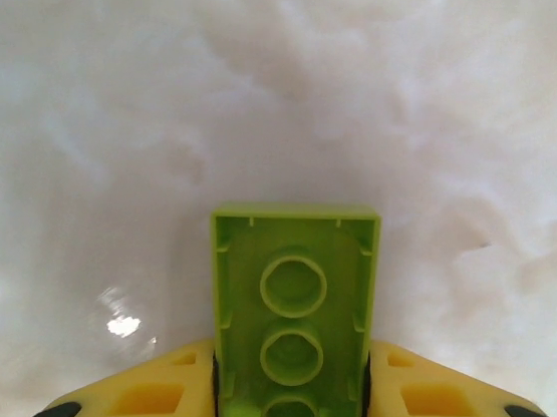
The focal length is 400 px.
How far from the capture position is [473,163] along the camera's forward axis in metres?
0.09

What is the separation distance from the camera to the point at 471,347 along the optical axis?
9.9cm

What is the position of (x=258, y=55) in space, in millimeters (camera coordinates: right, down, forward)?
(-4, -33, 86)

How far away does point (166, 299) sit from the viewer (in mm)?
95

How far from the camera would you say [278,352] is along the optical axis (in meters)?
0.09

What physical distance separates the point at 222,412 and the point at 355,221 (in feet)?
0.17

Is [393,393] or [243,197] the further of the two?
[243,197]

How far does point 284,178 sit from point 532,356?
8.1cm

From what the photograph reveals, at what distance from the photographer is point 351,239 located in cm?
8.2

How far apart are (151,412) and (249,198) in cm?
4.7

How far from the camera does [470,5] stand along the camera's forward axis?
0.281ft

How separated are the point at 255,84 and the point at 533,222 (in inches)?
2.93

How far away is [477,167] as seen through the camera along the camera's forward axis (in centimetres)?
9.2

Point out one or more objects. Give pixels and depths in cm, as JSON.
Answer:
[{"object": "lime green brick", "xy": [295, 276], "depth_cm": 8.3}]

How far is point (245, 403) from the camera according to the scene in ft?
0.29

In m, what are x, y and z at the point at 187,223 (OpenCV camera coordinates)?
(-0.021, 0.003, 0.092)

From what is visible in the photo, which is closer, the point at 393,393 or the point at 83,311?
the point at 393,393
